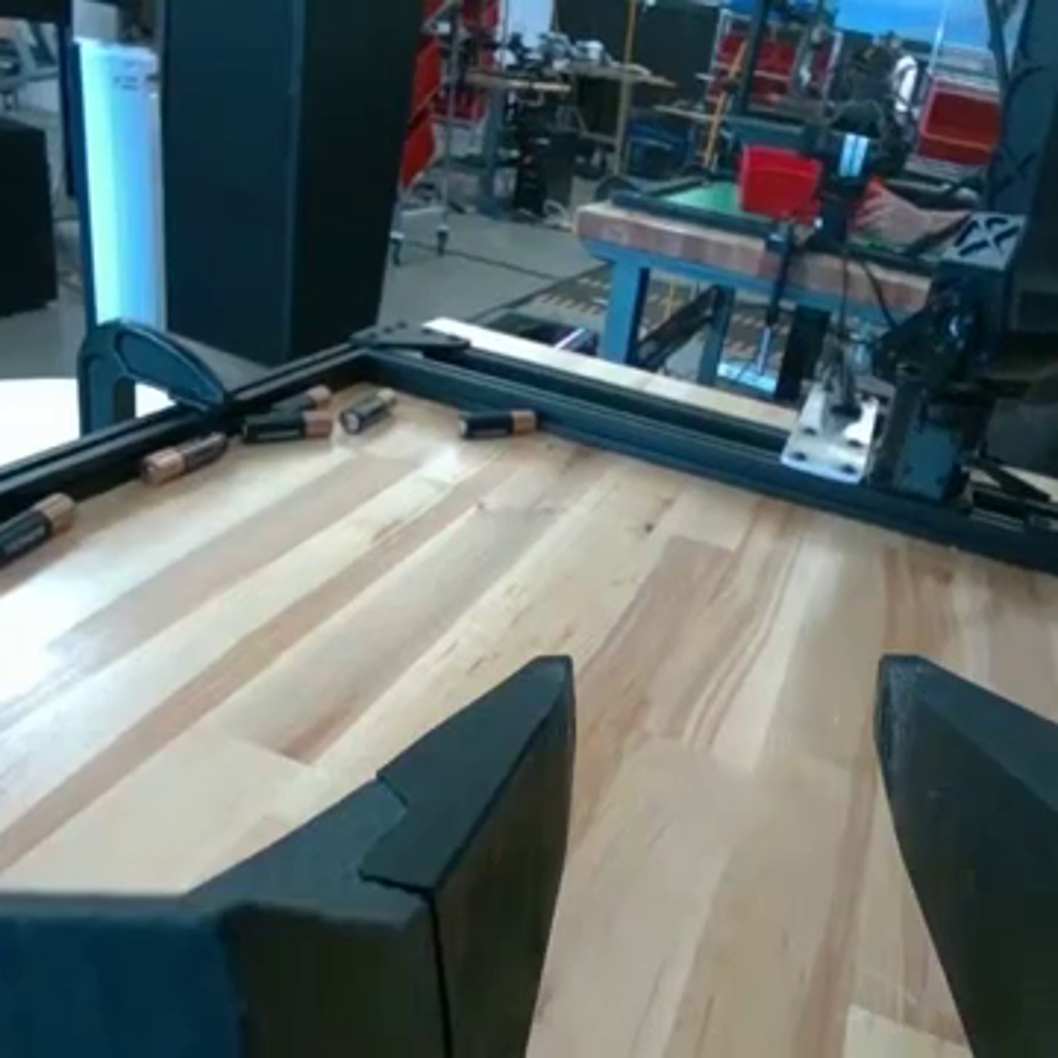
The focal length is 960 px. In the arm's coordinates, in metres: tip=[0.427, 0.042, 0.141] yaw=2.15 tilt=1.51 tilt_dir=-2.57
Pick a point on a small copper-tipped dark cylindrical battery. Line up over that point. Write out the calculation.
Small copper-tipped dark cylindrical battery: at (16, 539)
Where the gripper would land: below the picture
Offset right in the picture: about -0.242 m
Offset up in the picture: about 0.247 m
Picture right, in the arm's axes = (cos(yaw), sin(yaw)) = (cos(2.15), sin(2.15)) = (-0.547, 0.837)
Picture up, in the arm's axes = (-sin(yaw), cos(yaw)) = (-0.837, -0.547)
Move = offset right * picture right + offset up * picture up = -0.242 * (-0.547, 0.837) + 0.247 * (-0.837, -0.547) = (-0.074, -0.338) m
New position = tip + move = (0.427, 0.042) + (-0.074, -0.338) = (0.353, -0.296) m
Length of the move = sqrt((-0.074)^2 + (-0.338)^2) = 0.346 m
Lined up to begin with (within 0.02 m)? 0.346 >= 0.02, so no
